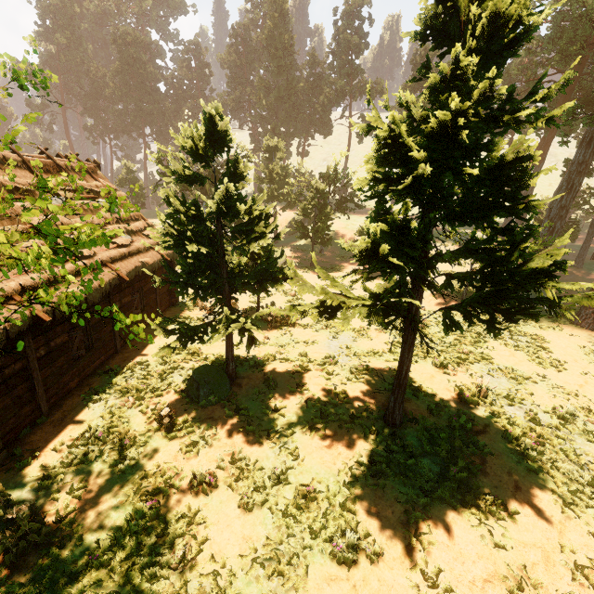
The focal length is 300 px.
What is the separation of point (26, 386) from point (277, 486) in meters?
7.78

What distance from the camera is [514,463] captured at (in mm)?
8219

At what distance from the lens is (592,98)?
27.4 meters

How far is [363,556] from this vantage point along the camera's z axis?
6281 mm

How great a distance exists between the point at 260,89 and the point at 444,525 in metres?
63.7

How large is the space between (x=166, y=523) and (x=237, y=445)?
8.19ft

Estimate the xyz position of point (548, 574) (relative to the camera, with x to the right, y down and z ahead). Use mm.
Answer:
(5102, 5630, 6035)

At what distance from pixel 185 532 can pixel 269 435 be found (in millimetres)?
3110

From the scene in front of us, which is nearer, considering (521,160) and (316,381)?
(521,160)

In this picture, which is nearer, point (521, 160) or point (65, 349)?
point (521, 160)

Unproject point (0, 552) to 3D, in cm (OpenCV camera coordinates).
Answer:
(-571, 492, 571)

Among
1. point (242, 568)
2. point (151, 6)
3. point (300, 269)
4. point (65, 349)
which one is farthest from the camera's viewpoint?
point (151, 6)

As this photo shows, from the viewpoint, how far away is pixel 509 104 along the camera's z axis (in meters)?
5.51

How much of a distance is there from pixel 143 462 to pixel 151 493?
3.67 ft

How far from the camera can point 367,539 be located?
655 cm

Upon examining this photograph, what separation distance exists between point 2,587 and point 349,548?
665cm

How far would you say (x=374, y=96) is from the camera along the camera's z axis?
49.5m

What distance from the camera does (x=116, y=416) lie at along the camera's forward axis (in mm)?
9453

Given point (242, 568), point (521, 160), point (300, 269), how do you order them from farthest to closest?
point (300, 269)
point (521, 160)
point (242, 568)

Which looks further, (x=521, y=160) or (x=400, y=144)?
(x=521, y=160)

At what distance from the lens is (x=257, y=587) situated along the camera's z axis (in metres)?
5.71

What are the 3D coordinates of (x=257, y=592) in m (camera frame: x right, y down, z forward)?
(-0.76, 5.67, 5.70)

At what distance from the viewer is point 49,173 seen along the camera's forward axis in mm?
12844
